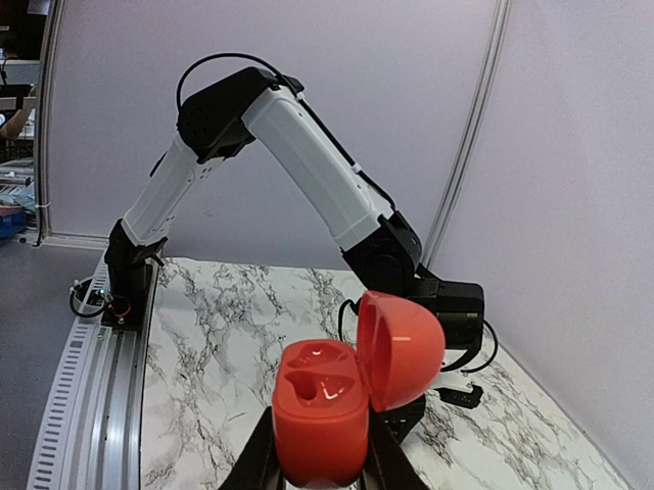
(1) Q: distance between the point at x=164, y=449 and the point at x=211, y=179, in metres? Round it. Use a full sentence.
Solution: The distance separating the point at x=164, y=449 and the point at x=211, y=179 is roughly 0.56 metres.
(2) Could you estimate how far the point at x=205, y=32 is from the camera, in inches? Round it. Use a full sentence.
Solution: In camera coordinates, the point at x=205, y=32 has a depth of 24 inches.
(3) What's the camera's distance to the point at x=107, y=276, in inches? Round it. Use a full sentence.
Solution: Measured from the camera, the point at x=107, y=276 is 23 inches away.
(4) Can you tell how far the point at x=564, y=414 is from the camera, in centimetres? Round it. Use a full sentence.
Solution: The estimated depth of the point at x=564, y=414 from the camera is 51 centimetres.
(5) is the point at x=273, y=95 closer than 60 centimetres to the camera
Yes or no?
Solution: Yes.
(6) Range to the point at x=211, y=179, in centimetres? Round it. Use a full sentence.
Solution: In this image, the depth of the point at x=211, y=179 is roughly 74 centimetres.
